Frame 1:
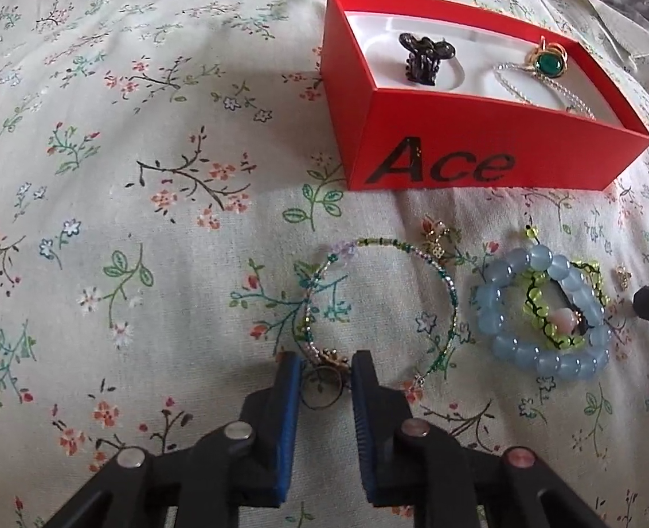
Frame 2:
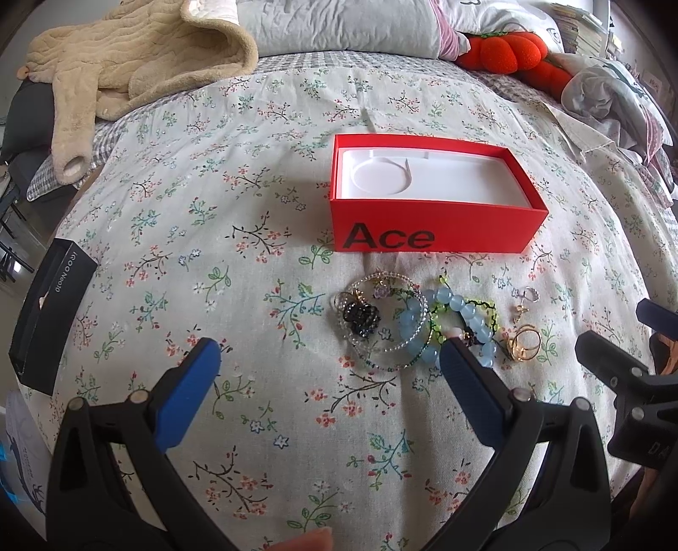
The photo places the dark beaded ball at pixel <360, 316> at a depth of 17.6 centimetres.
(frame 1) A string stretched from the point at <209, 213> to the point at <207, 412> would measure 7.8 centimetres.
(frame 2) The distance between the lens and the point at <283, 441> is 13.5 centimetres.
